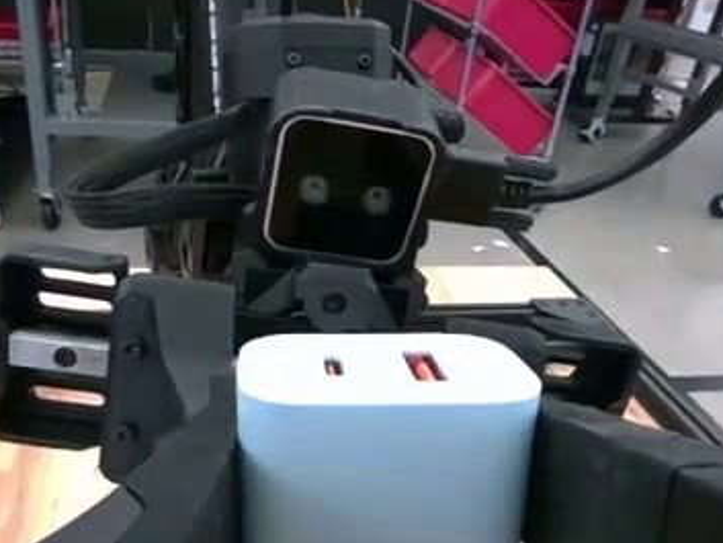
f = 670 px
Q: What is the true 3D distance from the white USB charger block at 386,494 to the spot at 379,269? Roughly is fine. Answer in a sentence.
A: The Euclidean distance from the white USB charger block at 386,494 to the spot at 379,269 measures 116 mm.
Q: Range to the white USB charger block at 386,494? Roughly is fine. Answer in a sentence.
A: The estimated depth of the white USB charger block at 386,494 from the camera is 85 mm.
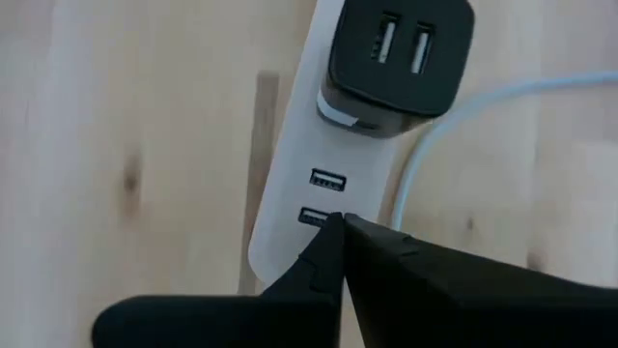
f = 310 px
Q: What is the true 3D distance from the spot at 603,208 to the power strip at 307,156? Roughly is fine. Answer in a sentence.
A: The Euclidean distance from the spot at 603,208 to the power strip at 307,156 measures 162 mm.
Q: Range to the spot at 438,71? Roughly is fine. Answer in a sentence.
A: The estimated depth of the spot at 438,71 from the camera is 80 mm.
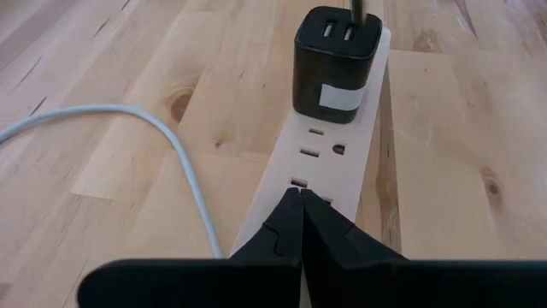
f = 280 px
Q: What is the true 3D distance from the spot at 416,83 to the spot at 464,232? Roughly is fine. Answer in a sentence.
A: The Euclidean distance from the spot at 416,83 to the spot at 464,232 measures 83 mm.
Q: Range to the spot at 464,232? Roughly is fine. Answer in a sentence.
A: The estimated depth of the spot at 464,232 from the camera is 107 mm.
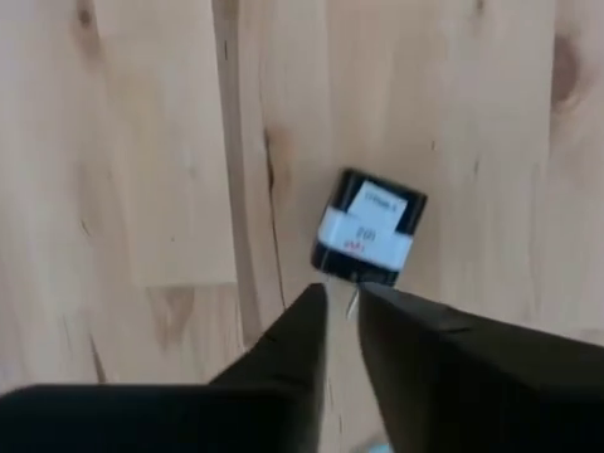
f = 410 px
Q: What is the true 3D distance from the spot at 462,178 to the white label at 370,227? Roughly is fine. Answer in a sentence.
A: The Euclidean distance from the spot at 462,178 to the white label at 370,227 measures 50 mm.
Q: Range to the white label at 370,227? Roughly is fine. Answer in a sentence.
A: The estimated depth of the white label at 370,227 from the camera is 147 mm.
